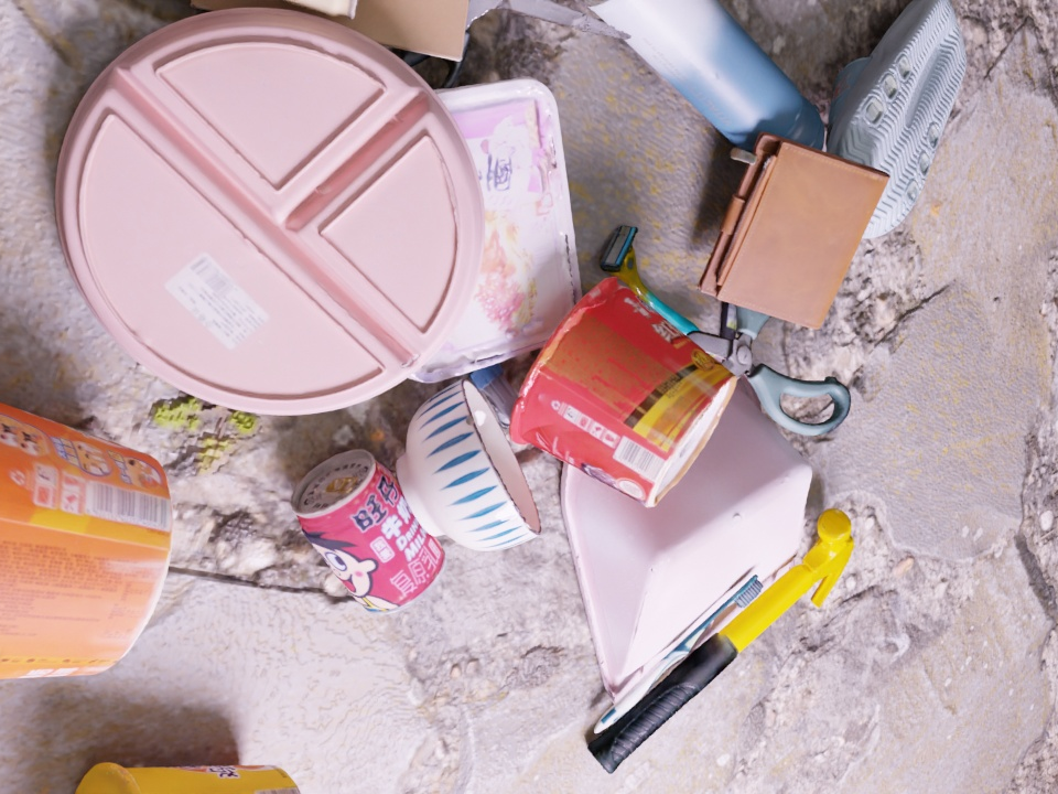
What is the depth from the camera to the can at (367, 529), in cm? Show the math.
Opposite edges: (318, 464), (413, 600)
Physical size across the line of sight ≈ 10.9 cm
Size in the image = √((413 − 318)² + (600 − 464)²) = 166 px
Focal length ≈ 1010 px
Distance = focal length × physical size ÷ size in the image = 1010 × 10.9 ÷ 166 = 66.3 cm
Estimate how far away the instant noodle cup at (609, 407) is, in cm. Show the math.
Opposite edges: (630, 288), (513, 441)
Physical size across the line of sight ≈ 13.2 cm
Size in the image = √((630 − 513)² + (441 − 288)²) = 193 px
Distance = focal length × physical size ÷ size in the image = 1010 × 13.2 ÷ 193 = 69.1 cm
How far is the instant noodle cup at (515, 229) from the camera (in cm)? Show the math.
Opposite edges: (517, 79), (488, 366)
Physical size across the line of sight ≈ 18.5 cm
Size in the image = √((517 − 488)² + (366 − 79)²) = 288 px
Distance = focal length × physical size ÷ size in the image = 1010 × 18.5 ÷ 288 = 64.9 cm
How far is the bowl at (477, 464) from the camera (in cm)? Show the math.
Opposite edges: (431, 397), (506, 548)
Physical size across the line of sight ≈ 11.3 cm
Size in the image = √((506 − 431)² + (548 − 397)²) = 169 px
Distance = focal length × physical size ÷ size in the image = 1010 × 11.3 ÷ 169 = 67.5 cm
